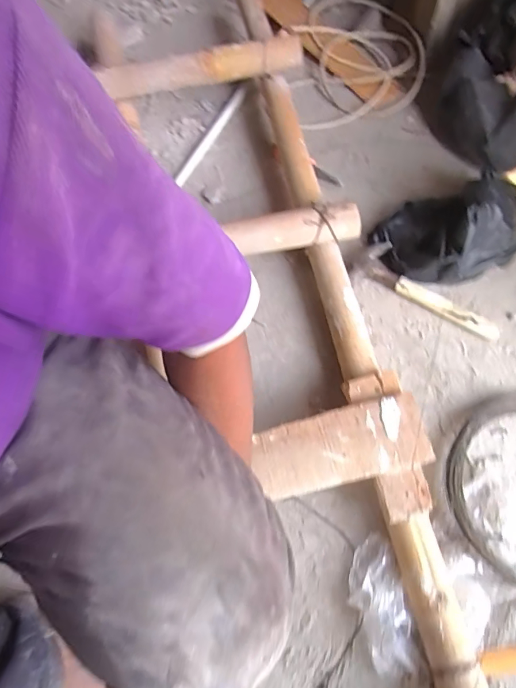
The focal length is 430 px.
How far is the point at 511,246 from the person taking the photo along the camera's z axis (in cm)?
68.9

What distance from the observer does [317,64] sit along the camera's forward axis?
103.4cm

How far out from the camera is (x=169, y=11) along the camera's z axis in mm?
1187

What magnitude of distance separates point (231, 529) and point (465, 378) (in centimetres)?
55.1

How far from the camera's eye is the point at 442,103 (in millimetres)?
873

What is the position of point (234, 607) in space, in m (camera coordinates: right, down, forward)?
(-0.013, 0.160, 0.246)

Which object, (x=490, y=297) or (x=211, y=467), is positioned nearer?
(x=211, y=467)

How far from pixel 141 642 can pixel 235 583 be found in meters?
0.063

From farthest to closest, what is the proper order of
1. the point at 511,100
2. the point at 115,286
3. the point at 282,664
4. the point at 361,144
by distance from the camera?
the point at 361,144 > the point at 511,100 > the point at 282,664 > the point at 115,286

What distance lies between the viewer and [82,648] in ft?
0.870

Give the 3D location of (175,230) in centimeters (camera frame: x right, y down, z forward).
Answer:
(-4.1, -5.7, 23.1)

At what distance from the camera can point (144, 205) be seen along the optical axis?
0.690ft

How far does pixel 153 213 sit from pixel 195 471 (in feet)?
0.587

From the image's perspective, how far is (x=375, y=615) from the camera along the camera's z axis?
0.502 m

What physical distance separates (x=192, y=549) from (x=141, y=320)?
0.147 metres

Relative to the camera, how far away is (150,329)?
0.294 meters

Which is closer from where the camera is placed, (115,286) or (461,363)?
(115,286)

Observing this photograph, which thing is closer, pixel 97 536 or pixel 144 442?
pixel 97 536

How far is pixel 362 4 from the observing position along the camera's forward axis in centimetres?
105.0

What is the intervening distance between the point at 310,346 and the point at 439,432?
25.6 centimetres

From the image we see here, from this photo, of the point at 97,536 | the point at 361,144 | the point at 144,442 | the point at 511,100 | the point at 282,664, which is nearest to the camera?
the point at 97,536

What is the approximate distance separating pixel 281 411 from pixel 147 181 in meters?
0.521

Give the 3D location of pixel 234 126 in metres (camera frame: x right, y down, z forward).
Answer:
(-0.044, -0.456, 0.965)
